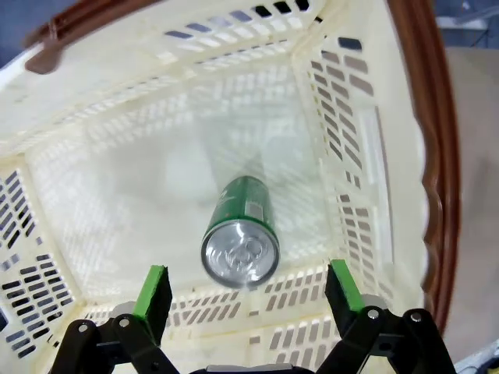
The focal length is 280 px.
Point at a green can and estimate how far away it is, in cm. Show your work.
Location: (242, 234)
Edge pixels: (206, 231), (274, 231)
Apparent size = 274 - 206 = 68 px
True size ≈ 4.3 cm
Distance from the camera = focal length × true size / apparent size = 280 × 4.3 / 68 = 17.7 cm
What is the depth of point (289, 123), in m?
0.282
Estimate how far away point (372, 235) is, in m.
0.182
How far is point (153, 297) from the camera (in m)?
0.111
